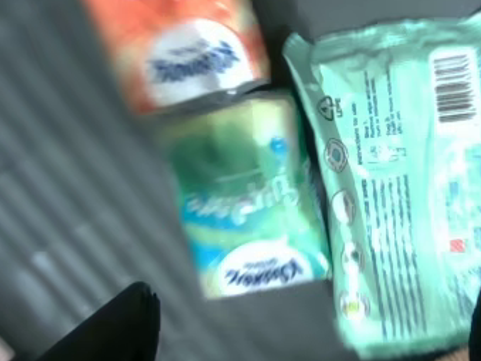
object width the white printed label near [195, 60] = 24 millimetres.
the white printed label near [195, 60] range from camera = 155 millimetres.
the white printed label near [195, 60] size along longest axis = 35 millimetres.
